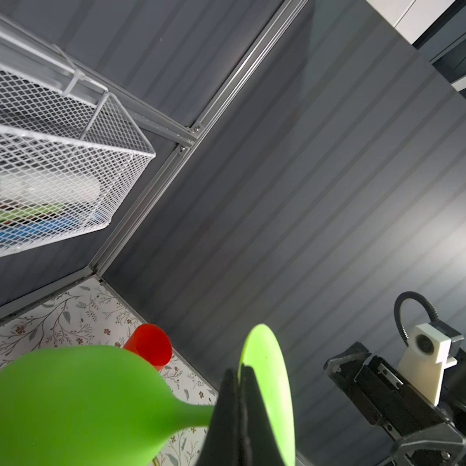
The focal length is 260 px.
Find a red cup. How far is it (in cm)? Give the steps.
Location: (148, 343)
Edge pixels: (133, 332), (171, 357)
Apparent span = √((171 - 133)² + (357 - 332)²) = 45 px
True span ≈ 8.4 cm
Distance = focal length × true span / apparent span = 260 × 8.4 / 45 = 48.5 cm
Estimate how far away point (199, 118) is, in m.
0.663
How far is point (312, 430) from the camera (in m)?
0.797
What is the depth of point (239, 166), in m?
0.692
